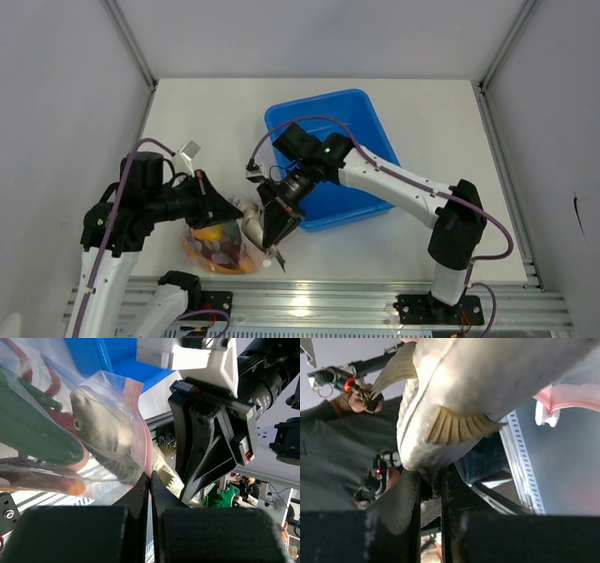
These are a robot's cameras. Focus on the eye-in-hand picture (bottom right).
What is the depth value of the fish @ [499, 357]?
I'd estimate 3.2 inches.
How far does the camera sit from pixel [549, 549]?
Roughly 1.3 inches from the viewpoint.
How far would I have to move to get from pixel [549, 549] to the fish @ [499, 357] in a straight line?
roughly 2.3 inches
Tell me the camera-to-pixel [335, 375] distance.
The depth is 30.7 inches.
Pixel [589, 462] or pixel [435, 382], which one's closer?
Pixel [435, 382] is nearer.
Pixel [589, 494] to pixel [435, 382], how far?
20.0 inches or so.
